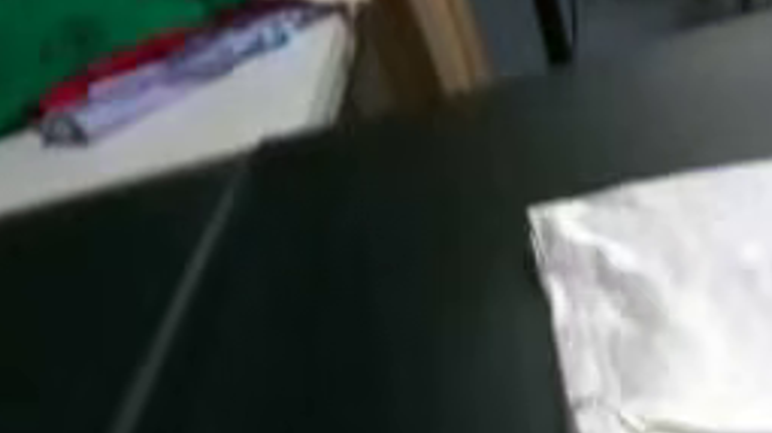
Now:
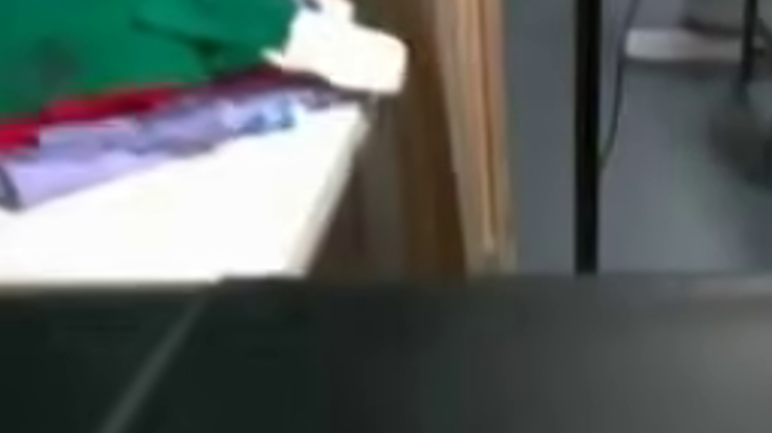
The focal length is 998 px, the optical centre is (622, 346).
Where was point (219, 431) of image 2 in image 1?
[287, 221]
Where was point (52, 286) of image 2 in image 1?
[134, 179]
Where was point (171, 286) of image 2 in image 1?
[222, 155]
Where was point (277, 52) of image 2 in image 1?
out of view
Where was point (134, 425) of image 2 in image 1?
[224, 233]
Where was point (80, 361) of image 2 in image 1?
[171, 212]
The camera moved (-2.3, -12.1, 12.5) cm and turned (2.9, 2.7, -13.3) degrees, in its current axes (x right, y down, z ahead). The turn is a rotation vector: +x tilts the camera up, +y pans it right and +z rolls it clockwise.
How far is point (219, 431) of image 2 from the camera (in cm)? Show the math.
In image 1: (287, 221)
Lens distortion: small
Corrected for the turn = (287, 221) rotated by (-2.9, -2.7, 13.3) degrees = (269, 190)
Shift in y = 190 − 431 = -241 px
Pixels from centre = 190 − 346 = -156 px
Depth = (focal length × move down − pixels from centre × move ahead) / shift = (998 × (-12.1) − (-156) × 12.5) / (-241) = (-12075.8 − (-1950)) / (-241) = -10125.8 / (-241) = 42.0 cm
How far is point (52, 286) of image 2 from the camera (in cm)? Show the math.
In image 1: (134, 179)
Lens distortion: small
Corrected for the turn = (134, 179) rotated by (-2.9, -2.7, 13.3) degrees = (127, 112)
Shift in y = 112 − 286 = -174 px
Pixels from centre = 112 − 346 = -234 px
Depth = (focal length × move down − pixels from centre × move ahead) / shift = (998 × (-12.1) − (-234) × 12.5) / (-174) = (-12075.8 − (-2925)) / (-174) = -9150.8 / (-174) = 52.6 cm
